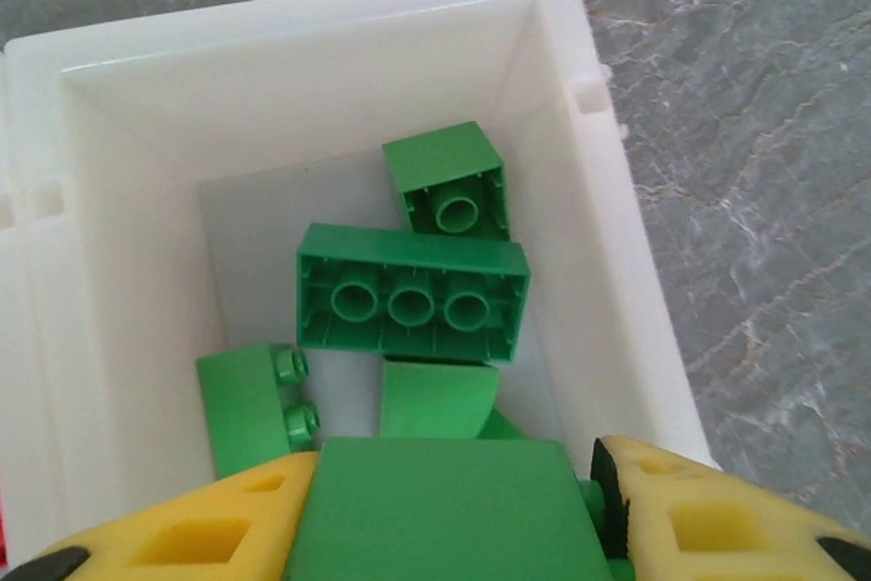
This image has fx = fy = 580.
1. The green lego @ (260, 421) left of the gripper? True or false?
True
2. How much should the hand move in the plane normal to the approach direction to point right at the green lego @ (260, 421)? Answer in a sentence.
To line the gripper up with the green lego @ (260, 421) in its own frame, it should move 5.3 centimeters to the left and 2.9 centimeters down.
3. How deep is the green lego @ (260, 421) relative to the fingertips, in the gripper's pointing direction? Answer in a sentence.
Projected onto the approach axis, the distance from the fingertips to the green lego @ (260, 421) comes to 4.5 centimeters.
